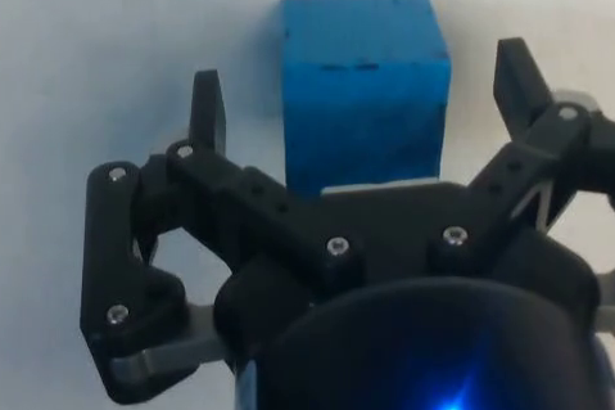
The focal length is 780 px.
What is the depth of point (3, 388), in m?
0.395
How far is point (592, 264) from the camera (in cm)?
32.9
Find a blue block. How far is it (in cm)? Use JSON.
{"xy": [363, 88], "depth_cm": 21.8}
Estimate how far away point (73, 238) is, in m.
0.336
